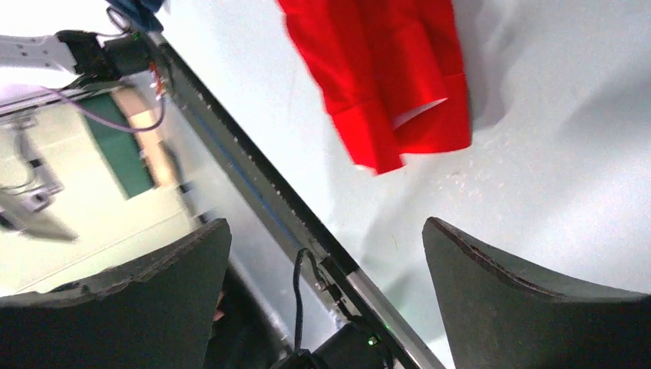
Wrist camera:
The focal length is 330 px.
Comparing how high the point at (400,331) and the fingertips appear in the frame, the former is lower.
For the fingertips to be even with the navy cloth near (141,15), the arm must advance 347 mm.
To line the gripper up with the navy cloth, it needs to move 236 mm left.
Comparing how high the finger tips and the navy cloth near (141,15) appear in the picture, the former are lower.
